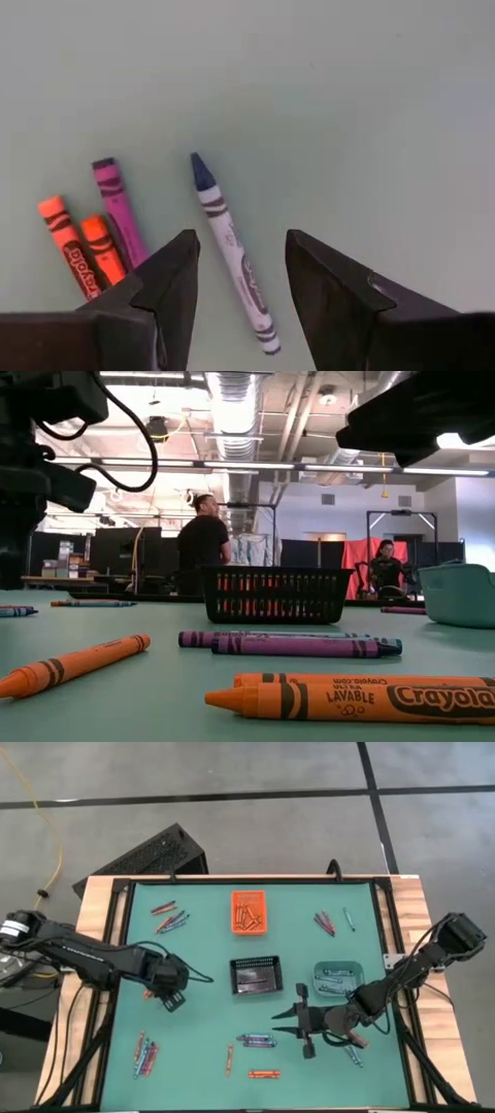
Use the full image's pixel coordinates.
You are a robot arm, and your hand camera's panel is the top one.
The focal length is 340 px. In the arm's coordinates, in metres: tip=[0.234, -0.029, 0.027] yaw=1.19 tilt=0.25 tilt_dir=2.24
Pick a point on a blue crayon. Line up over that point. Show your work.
Blue crayon: at (230, 253)
Going straight down, the gripper lands at: (232, 234)
Error right in the image ≈ 0.000 m
Error up in the image ≈ -0.008 m
Image right, in the arm's axes = (cos(yaw), sin(yaw)) = (cos(1.19), sin(1.19)) = (0.372, 0.928)
Image up, in the arm's axes = (-sin(yaw), cos(yaw)) = (-0.928, 0.372)
Move = error right × image right + error up × image up = 0.000 × (0.372, 0.928) + (-0.008) × (-0.928, 0.372) = (0.007, -0.003) m
New position = tip + move = (0.234, -0.029) + (0.007, -0.003) = (0.241, -0.032) m
Distance to move = √(0.007² + (-0.003)²) = 0.008 m
Lined up before the move (within 0.02 m)? 0.008 < 0.02, so yes
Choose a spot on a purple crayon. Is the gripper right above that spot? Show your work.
Purple crayon: at (117, 209)
Going straight down, the gripper lands at: (232, 234)
Error right in the image ≈ -0.041 m
Error up in the image ≈ 0.011 m
Image right, in the arm's axes = (cos(yaw), sin(yaw)) = (cos(1.19), sin(1.19)) = (0.372, 0.928)
Image up, in the arm's axes = (-sin(yaw), cos(yaw)) = (-0.928, 0.372)
Move = error right × image right + error up × image up = -0.041 × (0.372, 0.928) + 0.011 × (-0.928, 0.372) = (-0.025, -0.034) m
New position = tip + move = (0.234, -0.029) + (-0.025, -0.034) = (0.209, -0.063) m
Distance to move = √((-0.025)² + (-0.034)²) = 0.042 m
Lined up (within 0.02 m)? 0.042 ≥ 0.02, so no
